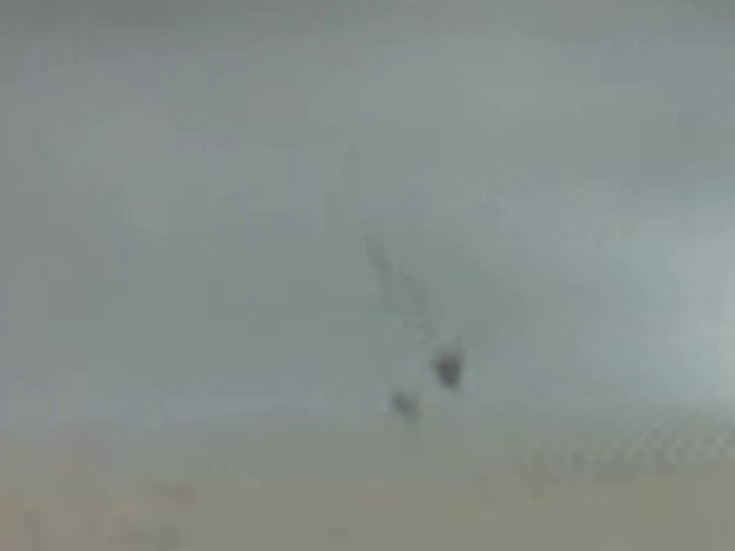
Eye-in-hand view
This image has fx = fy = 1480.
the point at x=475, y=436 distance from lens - 29.0cm
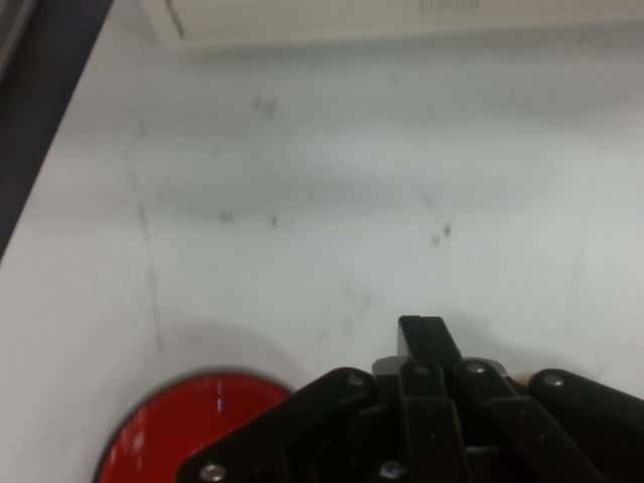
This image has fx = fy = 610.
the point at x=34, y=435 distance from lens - 42.3cm
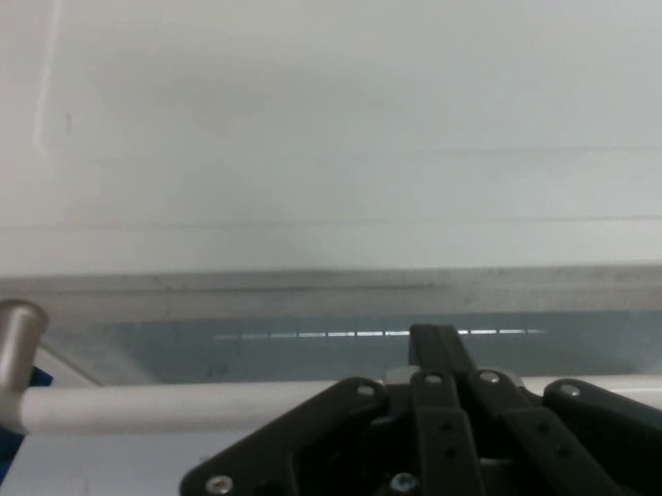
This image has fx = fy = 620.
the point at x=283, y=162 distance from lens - 27.1cm
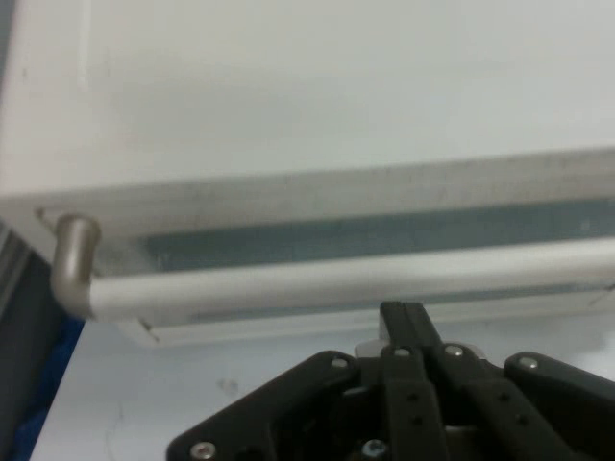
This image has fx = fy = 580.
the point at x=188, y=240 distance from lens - 35.1cm
